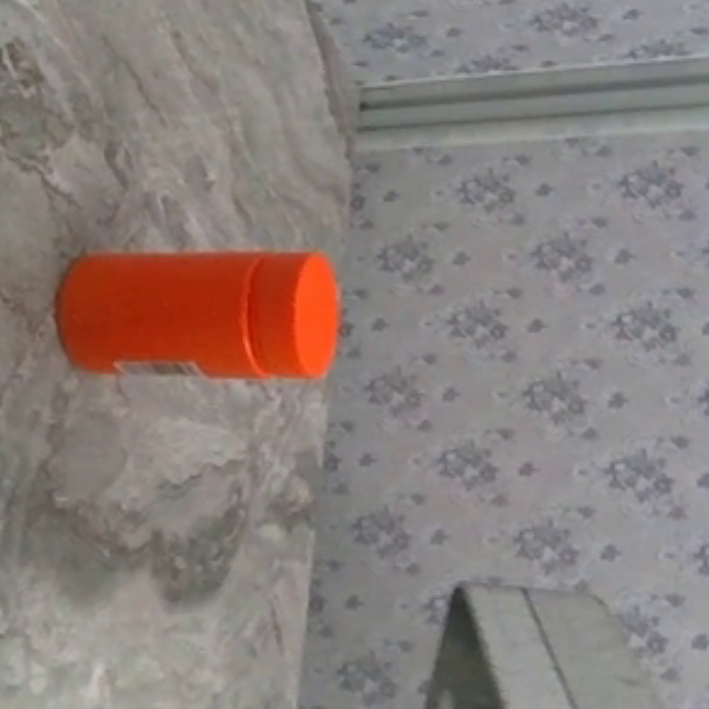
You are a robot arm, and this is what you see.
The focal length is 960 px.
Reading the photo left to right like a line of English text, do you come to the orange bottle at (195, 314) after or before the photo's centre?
before
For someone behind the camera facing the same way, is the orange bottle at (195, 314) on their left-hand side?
yes
